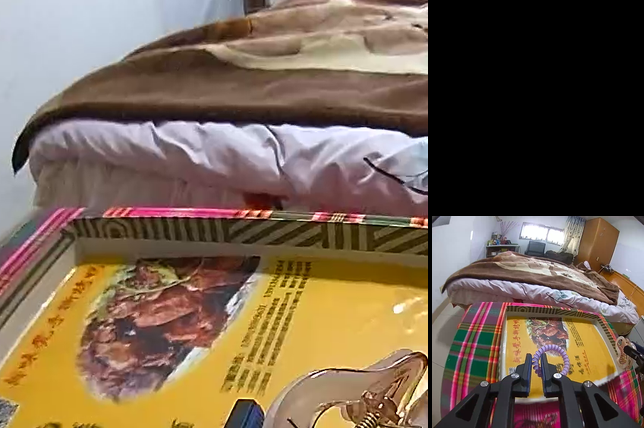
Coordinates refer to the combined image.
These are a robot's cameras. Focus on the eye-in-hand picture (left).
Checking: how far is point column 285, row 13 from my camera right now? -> ~1.117 metres
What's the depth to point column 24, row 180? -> ~1.554 metres
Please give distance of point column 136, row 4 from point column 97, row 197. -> ~1.371 metres
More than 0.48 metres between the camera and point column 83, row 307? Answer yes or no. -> no
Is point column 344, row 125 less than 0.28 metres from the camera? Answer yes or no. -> no
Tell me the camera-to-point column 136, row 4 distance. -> ~1.874 metres
